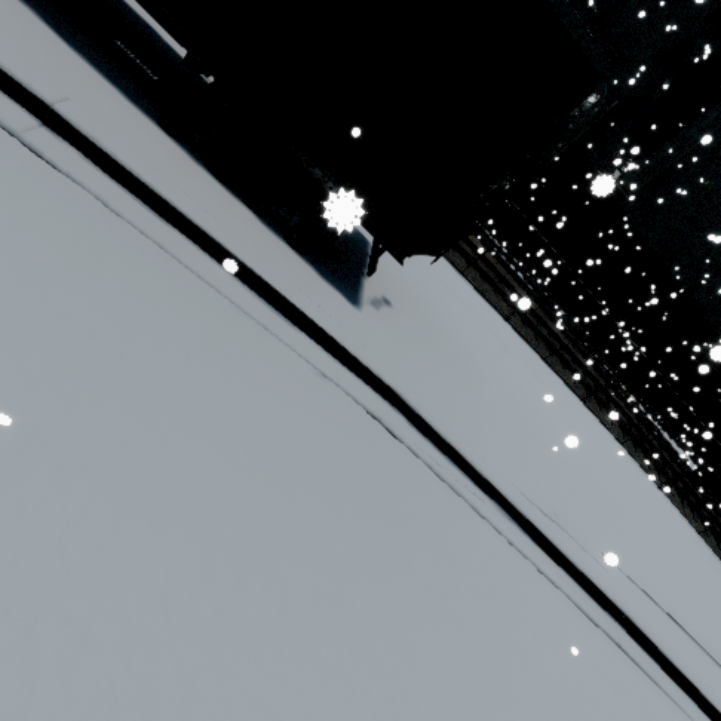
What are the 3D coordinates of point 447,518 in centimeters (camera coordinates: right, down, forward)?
(96, 181, 543)

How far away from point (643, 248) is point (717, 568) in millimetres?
17133

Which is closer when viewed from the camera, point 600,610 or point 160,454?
point 160,454

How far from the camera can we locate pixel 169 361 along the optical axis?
3.71 m

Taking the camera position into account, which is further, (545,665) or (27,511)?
(545,665)

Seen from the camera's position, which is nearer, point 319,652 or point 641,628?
point 319,652

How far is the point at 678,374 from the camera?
3088cm

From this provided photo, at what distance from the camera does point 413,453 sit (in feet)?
18.9

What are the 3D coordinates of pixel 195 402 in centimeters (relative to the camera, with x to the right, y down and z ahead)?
(-132, 34, 363)

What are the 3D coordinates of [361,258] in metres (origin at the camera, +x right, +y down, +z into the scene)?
(-0.02, -1.64, 7.91)

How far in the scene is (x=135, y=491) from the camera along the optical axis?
2.82 meters

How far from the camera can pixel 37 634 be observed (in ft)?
6.68

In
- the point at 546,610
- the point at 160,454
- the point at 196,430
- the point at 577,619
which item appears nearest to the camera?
the point at 160,454

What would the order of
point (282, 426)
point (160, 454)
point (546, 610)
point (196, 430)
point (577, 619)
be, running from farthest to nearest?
point (577, 619)
point (546, 610)
point (282, 426)
point (196, 430)
point (160, 454)

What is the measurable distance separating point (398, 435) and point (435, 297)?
15.5ft

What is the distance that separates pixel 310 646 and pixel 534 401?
8481 mm

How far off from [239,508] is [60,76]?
15.0 feet

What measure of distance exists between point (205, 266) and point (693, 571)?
13.0 metres

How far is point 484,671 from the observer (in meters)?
4.27

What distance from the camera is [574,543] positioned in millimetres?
7133

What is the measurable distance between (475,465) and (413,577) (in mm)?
2194

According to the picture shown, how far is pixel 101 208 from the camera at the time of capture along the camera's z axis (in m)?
4.22

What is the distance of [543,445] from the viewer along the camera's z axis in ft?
29.4
